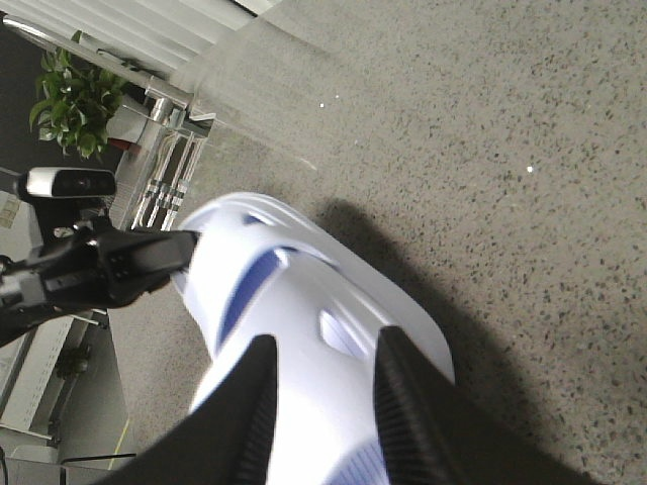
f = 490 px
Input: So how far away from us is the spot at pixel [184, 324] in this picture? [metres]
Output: About 0.600 metres.
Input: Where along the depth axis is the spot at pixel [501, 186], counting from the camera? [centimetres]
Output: Approximately 25.6 centimetres.
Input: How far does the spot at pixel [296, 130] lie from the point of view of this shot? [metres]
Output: About 0.520 metres.
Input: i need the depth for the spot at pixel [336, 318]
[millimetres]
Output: Around 216 millimetres.
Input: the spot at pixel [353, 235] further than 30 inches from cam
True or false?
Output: false
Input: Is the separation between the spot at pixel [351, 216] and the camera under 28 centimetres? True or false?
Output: false
